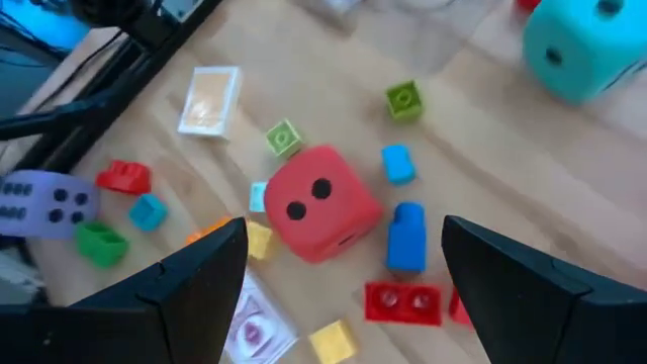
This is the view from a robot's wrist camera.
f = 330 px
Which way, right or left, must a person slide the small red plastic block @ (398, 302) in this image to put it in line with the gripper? Left
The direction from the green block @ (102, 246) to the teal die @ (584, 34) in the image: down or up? Up
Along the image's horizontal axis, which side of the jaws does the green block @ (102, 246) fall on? Left
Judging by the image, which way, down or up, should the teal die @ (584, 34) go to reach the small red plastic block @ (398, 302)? Down
